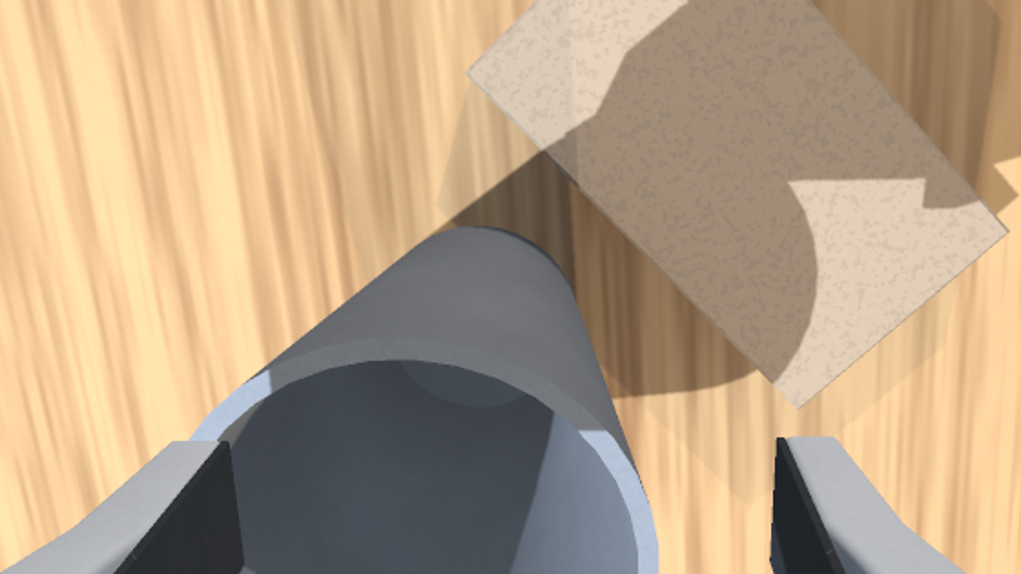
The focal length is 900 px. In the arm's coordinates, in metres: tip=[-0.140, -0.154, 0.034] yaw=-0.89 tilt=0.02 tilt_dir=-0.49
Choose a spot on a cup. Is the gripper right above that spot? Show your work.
Cup: at (438, 429)
Going straight down, the gripper lands at: (531, 292)
Error right in the picture: about -0.025 m
Error up in the picture: about -0.042 m
Picture right, in the arm's axes = (cos(yaw), sin(yaw)) = (cos(-0.89), sin(-0.89)) = (0.629, -0.777)
Picture up, in the arm's axes = (-sin(yaw), cos(yaw)) = (0.777, 0.629)
Move = error right * picture right + error up * picture up = -0.025 * (0.629, -0.777) + (-0.042) * (0.777, 0.629) = (-0.048, -0.007) m
New position = tip + move = (-0.140, -0.154) + (-0.048, -0.007) = (-0.188, -0.161) m
Distance to move = sqrt((-0.048)^2 + (-0.007)^2) = 0.049 m
Lined up (within 0.02 m)? 0.049 >= 0.02, so no
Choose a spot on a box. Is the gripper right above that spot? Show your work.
Box: at (737, 144)
Going straight down, the gripper lands at: (531, 292)
Error right in the picture: about 0.044 m
Error up in the picture: about 0.026 m
Picture right, in the arm's axes = (cos(yaw), sin(yaw)) = (cos(-0.89), sin(-0.89)) = (0.629, -0.777)
Picture up, in the arm's axes = (-sin(yaw), cos(yaw)) = (0.777, 0.629)
Move = error right * picture right + error up * picture up = 0.044 * (0.629, -0.777) + 0.026 * (0.777, 0.629) = (0.048, -0.018) m
New position = tip + move = (-0.140, -0.154) + (0.048, -0.018) = (-0.092, -0.172) m
Distance to move = sqrt(0.048^2 + (-0.018)^2) = 0.051 m
Lined up (within 0.02 m)? 0.051 >= 0.02, so no
